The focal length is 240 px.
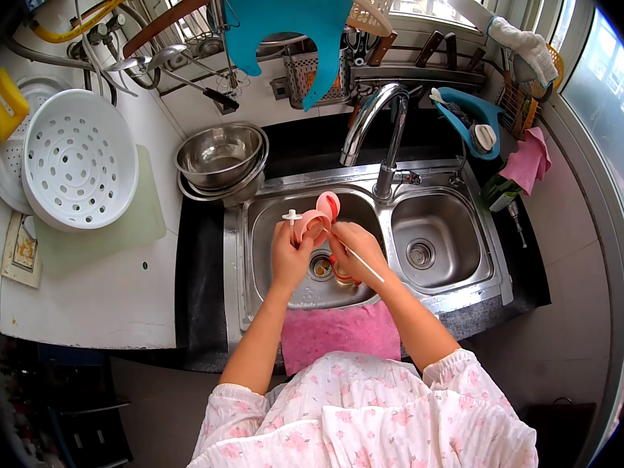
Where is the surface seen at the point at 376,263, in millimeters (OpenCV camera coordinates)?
(100, 46, 362)

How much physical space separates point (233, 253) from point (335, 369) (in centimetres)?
39.7

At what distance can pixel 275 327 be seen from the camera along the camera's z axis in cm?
35.9

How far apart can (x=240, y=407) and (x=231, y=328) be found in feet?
0.960

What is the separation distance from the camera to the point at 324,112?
0.676 metres

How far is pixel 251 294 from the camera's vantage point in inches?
22.65

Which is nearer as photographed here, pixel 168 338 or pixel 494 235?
pixel 168 338

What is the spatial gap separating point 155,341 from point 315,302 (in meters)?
0.484

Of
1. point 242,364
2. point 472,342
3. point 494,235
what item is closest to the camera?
point 242,364

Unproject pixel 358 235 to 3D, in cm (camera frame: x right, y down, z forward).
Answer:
(7.3, 0.3, 37.4)

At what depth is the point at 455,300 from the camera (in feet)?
1.696

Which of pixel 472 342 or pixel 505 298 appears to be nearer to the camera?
pixel 505 298

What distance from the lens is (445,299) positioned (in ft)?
1.714

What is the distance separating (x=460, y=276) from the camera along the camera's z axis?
66.6 cm

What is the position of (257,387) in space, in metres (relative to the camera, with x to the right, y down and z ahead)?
(-0.084, 0.237, 0.309)

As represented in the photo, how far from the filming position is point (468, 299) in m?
0.513

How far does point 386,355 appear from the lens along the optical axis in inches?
19.21

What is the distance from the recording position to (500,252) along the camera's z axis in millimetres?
547

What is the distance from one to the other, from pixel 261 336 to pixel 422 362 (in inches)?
10.35

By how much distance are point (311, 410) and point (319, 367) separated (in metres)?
0.109

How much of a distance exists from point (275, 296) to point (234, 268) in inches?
10.66

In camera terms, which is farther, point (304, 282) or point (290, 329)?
point (304, 282)

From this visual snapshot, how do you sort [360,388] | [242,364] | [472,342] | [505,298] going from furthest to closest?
1. [472,342]
2. [505,298]
3. [242,364]
4. [360,388]
